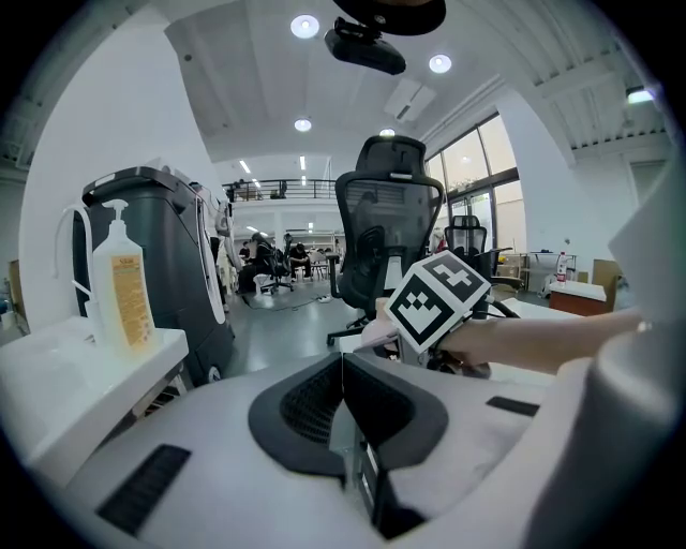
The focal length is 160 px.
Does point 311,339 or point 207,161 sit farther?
point 207,161

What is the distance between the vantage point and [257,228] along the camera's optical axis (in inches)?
209.88

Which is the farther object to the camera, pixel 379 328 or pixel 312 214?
pixel 312 214

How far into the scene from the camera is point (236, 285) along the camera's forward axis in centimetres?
321.2

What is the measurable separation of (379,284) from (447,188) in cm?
544.9

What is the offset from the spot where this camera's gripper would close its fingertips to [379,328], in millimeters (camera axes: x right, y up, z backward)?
(52, -34, -135)

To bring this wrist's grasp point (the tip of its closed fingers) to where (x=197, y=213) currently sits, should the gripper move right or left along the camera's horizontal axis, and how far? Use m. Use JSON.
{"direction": "left", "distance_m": 0.763}

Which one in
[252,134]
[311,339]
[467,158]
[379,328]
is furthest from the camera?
[252,134]

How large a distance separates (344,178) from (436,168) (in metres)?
5.936

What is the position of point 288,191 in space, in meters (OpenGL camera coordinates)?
(-1.929, 3.001, -5.392)

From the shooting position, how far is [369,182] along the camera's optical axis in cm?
61.7

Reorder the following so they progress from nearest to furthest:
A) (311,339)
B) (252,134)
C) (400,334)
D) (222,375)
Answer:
(400,334), (222,375), (311,339), (252,134)

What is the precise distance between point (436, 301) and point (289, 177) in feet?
21.868

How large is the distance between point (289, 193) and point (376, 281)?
577.3 centimetres

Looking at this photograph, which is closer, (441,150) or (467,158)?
(467,158)

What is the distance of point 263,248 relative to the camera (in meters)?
2.846

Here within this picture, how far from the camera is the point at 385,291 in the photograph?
75.2 cm

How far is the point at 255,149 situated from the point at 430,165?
6.034m

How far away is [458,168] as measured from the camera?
3683mm

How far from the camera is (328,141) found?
14.593 feet

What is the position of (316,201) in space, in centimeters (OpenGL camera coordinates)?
(-87.8, 254.5, -536.5)

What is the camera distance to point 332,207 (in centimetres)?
554.4

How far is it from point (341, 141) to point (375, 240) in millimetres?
5652

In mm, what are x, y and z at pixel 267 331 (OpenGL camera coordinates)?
(-686, -540, -1374)

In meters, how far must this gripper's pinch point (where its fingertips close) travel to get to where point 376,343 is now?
0.101

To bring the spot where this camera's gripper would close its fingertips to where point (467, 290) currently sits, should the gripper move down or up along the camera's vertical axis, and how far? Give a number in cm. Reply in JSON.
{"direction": "up", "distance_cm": 3.8}

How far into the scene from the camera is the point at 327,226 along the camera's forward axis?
19.014ft
